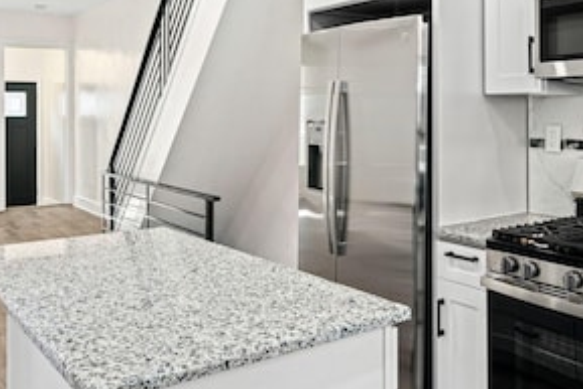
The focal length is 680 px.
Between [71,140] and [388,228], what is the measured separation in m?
7.71

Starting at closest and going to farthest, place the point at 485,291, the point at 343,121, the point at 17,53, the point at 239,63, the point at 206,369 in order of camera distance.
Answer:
the point at 206,369, the point at 485,291, the point at 343,121, the point at 239,63, the point at 17,53

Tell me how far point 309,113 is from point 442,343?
126 centimetres

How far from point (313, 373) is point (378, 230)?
1578 mm

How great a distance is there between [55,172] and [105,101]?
2.30m

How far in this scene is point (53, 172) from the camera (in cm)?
1042

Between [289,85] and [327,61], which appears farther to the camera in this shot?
[289,85]

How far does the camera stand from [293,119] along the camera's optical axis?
5.11 m

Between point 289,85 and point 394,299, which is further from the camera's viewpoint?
point 289,85

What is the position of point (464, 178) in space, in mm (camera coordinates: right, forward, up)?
(748, 2858, 72)

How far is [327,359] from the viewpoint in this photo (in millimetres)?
1471

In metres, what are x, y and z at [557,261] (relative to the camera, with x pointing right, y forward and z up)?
(0.89, 2.21, -0.22)

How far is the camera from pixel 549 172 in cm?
299

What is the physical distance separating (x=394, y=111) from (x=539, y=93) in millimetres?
603

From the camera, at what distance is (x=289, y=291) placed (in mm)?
1717

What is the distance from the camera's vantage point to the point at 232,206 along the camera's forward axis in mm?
5859

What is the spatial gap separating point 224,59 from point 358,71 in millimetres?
1563

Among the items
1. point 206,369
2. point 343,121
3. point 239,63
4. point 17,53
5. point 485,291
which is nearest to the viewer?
point 206,369

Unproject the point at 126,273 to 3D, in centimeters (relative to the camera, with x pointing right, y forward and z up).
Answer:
(-44, 191, -21)

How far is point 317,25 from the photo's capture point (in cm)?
357

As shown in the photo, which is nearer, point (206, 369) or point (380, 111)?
point (206, 369)

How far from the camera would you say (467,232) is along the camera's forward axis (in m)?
2.67

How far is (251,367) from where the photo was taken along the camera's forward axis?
136 cm
